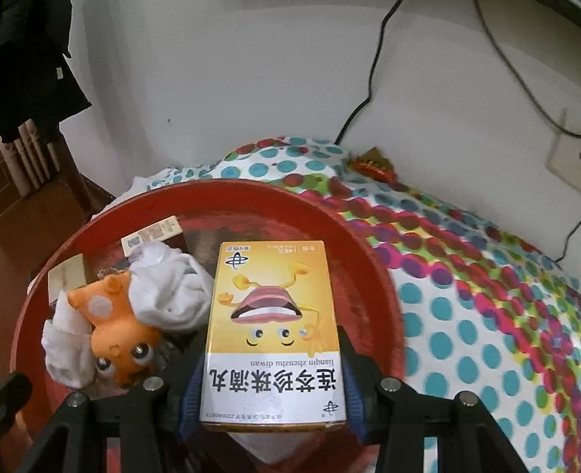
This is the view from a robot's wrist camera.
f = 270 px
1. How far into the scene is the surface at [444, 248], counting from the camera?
~27.3 cm
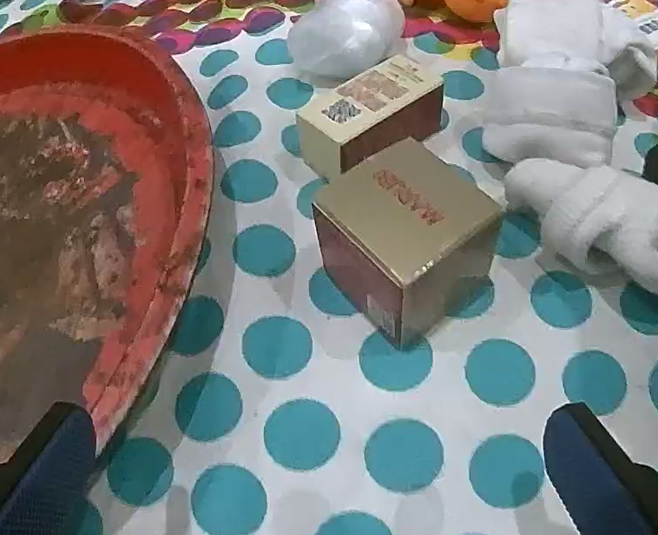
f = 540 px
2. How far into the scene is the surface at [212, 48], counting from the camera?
~29.8 cm
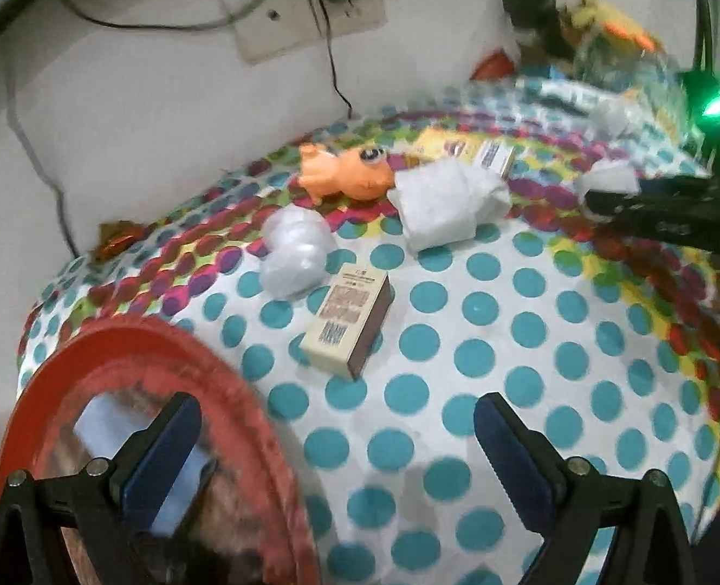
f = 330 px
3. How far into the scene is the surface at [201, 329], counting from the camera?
~23.0 cm
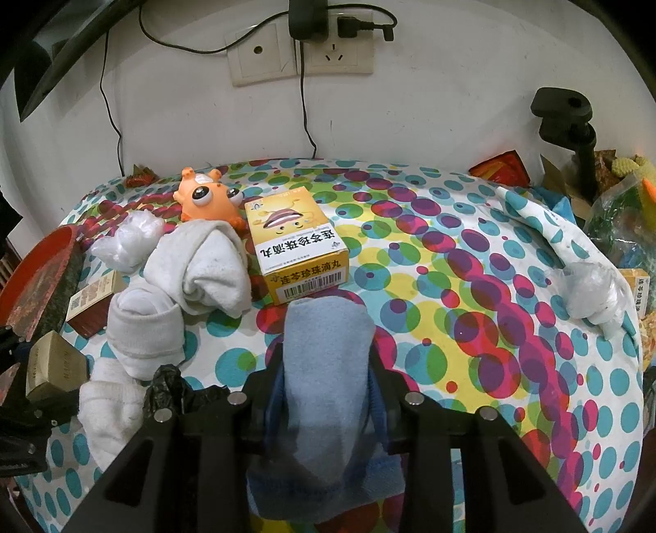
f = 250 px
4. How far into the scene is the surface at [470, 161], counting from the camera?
~25.8 cm
